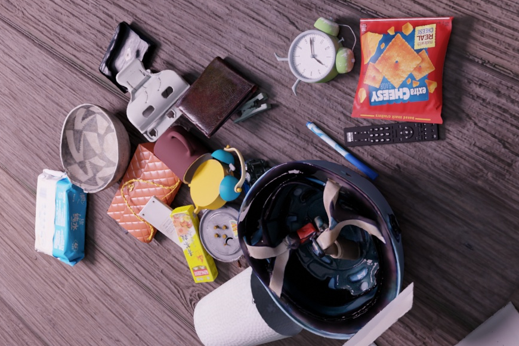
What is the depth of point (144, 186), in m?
1.043
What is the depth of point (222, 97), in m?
0.930
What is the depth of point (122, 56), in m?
1.058
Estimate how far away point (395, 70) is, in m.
0.768
